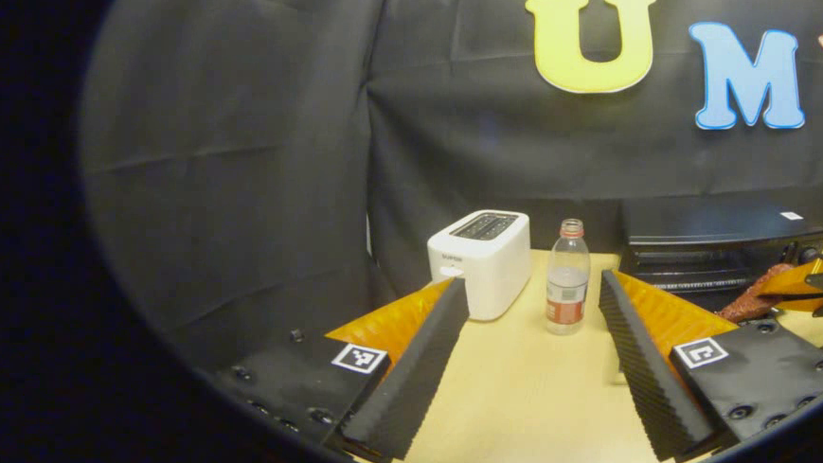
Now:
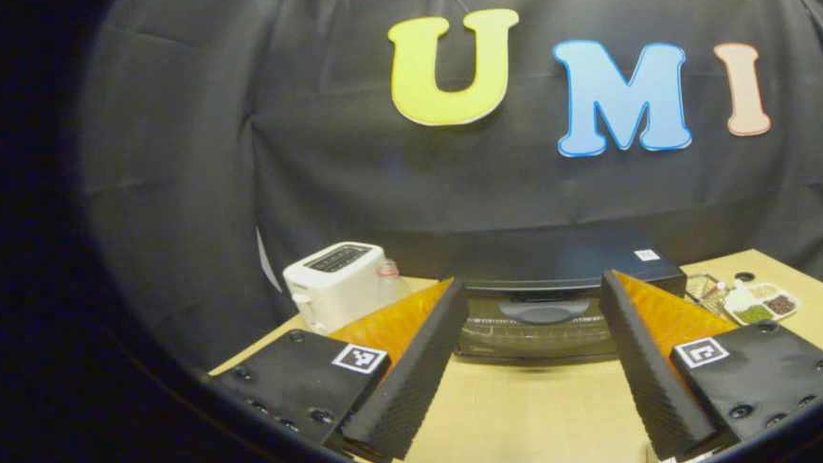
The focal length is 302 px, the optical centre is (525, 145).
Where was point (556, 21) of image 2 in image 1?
[685, 3]
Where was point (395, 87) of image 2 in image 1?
[538, 55]
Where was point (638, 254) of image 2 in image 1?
[784, 214]
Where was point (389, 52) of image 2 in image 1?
[529, 22]
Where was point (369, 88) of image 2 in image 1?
[508, 55]
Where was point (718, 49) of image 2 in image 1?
[821, 39]
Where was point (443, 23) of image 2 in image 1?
out of view
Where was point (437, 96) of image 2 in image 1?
[583, 64]
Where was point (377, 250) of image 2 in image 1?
[523, 218]
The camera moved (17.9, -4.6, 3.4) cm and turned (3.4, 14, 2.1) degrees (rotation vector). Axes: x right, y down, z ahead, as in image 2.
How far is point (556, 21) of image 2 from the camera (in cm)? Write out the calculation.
In image 1: (685, 3)
Lens distortion: too large to triangulate
Depth by eye: about 75.7 cm
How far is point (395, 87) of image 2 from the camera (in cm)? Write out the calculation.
In image 1: (538, 55)
Lens distortion: too large to triangulate
Depth by eye: about 74.0 cm
